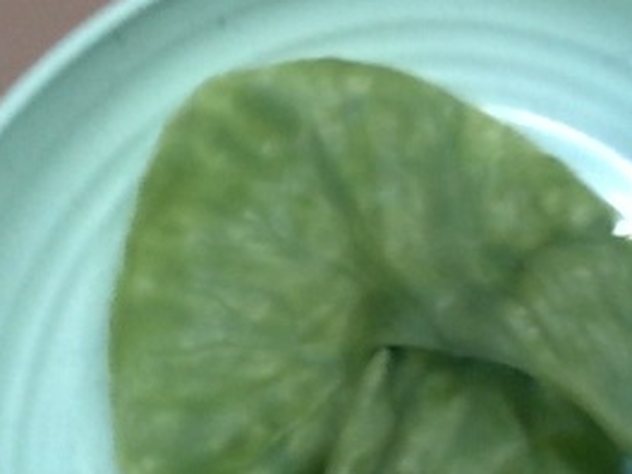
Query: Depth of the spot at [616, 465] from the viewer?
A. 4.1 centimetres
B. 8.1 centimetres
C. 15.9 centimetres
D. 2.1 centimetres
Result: C
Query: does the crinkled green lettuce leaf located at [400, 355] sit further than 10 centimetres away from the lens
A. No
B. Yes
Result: B
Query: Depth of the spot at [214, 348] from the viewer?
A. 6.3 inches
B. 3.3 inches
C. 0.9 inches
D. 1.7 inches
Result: A
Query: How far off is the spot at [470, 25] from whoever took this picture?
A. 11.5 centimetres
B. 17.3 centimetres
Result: B
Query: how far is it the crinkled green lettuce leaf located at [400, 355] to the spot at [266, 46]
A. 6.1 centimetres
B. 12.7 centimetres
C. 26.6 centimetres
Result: A
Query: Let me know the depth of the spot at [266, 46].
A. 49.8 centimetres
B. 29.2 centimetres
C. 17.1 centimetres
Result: C
